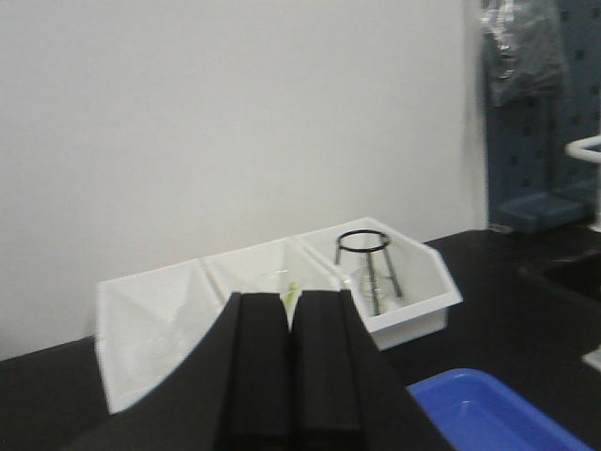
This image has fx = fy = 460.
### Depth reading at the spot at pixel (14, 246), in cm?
70.1

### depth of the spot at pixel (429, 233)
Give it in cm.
97.9

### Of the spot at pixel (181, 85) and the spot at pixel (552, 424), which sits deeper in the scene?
spot at pixel (181, 85)

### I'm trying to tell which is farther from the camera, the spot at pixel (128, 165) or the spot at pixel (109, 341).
spot at pixel (128, 165)

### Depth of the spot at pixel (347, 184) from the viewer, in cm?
88.0

